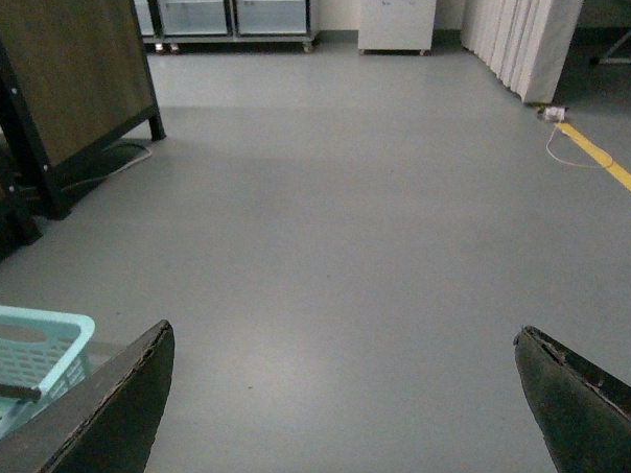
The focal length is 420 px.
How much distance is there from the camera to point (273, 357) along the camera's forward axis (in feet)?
2.541

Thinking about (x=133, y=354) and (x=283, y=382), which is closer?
(x=133, y=354)

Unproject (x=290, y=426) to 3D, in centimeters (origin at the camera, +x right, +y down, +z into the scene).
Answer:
(-3.9, 30.5, 65.8)

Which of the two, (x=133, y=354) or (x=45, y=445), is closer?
(x=45, y=445)

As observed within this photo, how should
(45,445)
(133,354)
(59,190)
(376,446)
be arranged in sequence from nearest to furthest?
1. (45,445)
2. (133,354)
3. (376,446)
4. (59,190)

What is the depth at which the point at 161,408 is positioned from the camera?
0.292 feet

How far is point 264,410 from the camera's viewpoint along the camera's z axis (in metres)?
0.683

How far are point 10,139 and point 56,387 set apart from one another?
87.0cm

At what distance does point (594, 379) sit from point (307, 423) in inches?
25.56

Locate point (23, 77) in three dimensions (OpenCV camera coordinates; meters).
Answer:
(-0.735, -0.400, 1.037)

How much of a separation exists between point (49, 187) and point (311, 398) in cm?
95.8

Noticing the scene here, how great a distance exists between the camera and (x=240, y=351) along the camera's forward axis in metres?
0.787

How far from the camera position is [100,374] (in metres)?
0.074

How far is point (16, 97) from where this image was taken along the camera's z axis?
1021mm

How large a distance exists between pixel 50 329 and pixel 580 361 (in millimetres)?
689

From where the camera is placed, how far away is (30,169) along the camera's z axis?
111.2cm

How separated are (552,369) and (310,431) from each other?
634 mm

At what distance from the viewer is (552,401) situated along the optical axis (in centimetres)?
8.6

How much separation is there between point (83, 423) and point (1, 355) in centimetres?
73.9

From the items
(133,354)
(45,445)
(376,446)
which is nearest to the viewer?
(45,445)

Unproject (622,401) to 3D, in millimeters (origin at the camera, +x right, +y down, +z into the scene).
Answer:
(54, 29, 72)

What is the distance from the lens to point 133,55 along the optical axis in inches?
58.49

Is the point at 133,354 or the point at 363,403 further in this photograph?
the point at 363,403
